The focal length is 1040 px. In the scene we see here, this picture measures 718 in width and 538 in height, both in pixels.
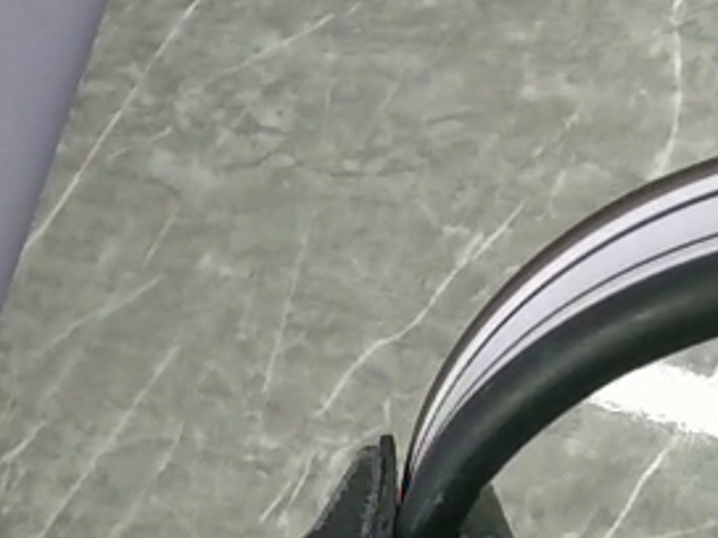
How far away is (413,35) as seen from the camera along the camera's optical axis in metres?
0.499

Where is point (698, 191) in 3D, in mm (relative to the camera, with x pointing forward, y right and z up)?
(98, 33, 8)

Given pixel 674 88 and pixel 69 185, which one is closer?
pixel 674 88

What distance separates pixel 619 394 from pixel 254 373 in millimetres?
181

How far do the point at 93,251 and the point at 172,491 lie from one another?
0.474 ft

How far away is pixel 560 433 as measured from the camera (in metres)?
0.409

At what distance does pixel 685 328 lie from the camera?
92 millimetres

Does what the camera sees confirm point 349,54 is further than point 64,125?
No

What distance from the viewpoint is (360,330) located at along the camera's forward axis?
18.60 inches

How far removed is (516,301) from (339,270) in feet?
1.255

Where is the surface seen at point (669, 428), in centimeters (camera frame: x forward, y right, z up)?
(38.6, 12.0, -6.1)

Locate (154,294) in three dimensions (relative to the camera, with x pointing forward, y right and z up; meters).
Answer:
(0.544, -0.103, -0.014)

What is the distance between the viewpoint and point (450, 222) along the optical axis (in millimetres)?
462

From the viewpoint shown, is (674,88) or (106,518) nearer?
(674,88)

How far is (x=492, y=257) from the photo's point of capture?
1.463 feet

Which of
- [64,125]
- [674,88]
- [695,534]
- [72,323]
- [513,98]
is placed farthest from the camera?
[64,125]

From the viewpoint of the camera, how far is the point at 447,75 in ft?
1.583

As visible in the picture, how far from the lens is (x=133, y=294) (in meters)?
0.552

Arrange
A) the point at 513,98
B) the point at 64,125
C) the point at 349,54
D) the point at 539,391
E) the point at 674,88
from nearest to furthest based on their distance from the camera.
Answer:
the point at 539,391 < the point at 674,88 < the point at 513,98 < the point at 349,54 < the point at 64,125

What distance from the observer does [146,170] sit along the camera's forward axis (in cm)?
56.9

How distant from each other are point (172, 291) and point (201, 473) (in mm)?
96

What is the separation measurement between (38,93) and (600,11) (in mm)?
325

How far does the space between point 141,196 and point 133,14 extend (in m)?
0.111
